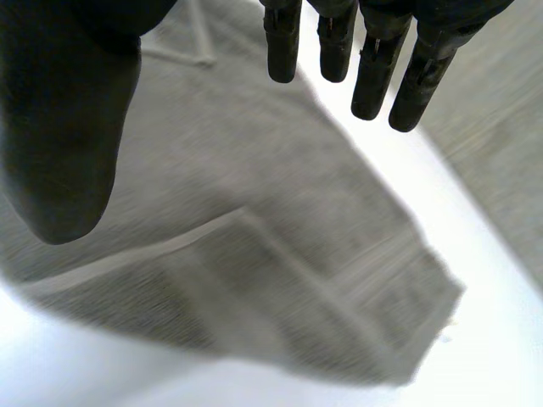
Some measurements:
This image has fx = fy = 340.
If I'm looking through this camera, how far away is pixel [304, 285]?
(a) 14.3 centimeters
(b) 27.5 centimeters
b
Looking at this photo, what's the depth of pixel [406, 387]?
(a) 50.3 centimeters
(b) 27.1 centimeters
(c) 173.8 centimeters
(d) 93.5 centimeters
b
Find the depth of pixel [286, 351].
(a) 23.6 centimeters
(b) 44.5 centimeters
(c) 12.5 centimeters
a
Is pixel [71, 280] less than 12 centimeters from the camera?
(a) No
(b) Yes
a
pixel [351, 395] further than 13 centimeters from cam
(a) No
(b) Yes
b
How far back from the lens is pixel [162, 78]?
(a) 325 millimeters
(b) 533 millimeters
a
